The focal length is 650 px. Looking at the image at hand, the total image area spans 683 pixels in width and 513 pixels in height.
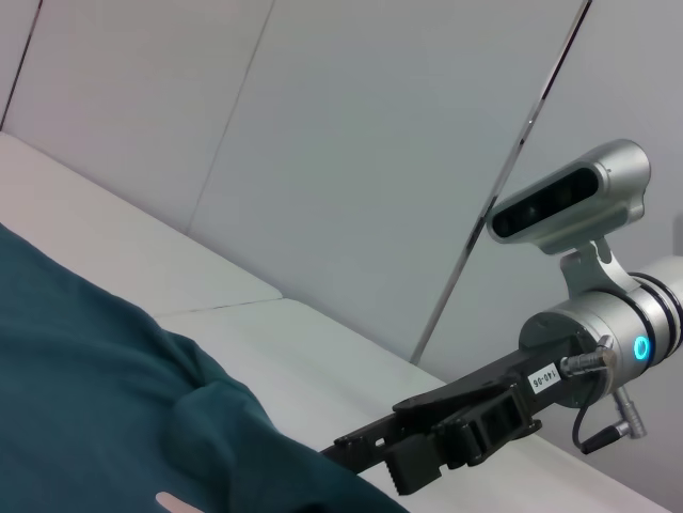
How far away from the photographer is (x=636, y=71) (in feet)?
2.335

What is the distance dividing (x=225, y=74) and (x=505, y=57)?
1.241 ft

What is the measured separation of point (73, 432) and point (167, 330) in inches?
6.35

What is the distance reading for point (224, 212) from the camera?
91.9 cm

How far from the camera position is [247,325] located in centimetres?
69.1

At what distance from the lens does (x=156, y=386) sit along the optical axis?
0.462 meters

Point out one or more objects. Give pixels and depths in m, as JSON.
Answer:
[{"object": "cloth", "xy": [86, 374], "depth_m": 0.444}]

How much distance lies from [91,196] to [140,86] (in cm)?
18.0

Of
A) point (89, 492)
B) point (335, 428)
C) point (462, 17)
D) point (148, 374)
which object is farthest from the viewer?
point (462, 17)

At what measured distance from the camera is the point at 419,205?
0.812 metres

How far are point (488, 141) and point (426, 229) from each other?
0.128 m

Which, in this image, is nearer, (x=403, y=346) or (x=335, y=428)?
(x=335, y=428)

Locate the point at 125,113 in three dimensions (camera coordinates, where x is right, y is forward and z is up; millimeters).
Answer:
(-310, 974, 219)

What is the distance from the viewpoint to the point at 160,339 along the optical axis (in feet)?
1.682

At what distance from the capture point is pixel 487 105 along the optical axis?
77.4 cm

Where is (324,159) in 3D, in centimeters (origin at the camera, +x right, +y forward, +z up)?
(-1.2, 85.6, 13.4)

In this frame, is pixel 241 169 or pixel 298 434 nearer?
pixel 298 434

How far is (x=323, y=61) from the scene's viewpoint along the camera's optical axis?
0.849 m
